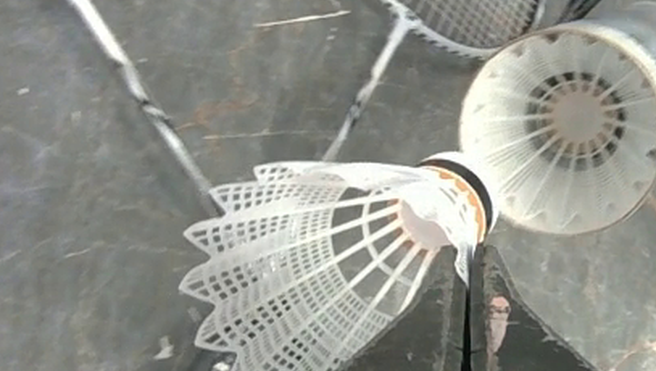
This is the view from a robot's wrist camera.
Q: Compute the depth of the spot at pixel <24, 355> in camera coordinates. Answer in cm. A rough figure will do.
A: About 36 cm.
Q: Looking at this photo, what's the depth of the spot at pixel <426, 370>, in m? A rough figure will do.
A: Somewhere near 0.08 m.
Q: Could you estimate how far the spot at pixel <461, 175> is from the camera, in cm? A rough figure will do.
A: Roughly 17 cm.
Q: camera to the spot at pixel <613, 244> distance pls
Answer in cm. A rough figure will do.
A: Approximately 50 cm.
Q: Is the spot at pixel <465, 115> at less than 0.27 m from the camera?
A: yep
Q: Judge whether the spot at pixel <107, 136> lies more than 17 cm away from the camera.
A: yep
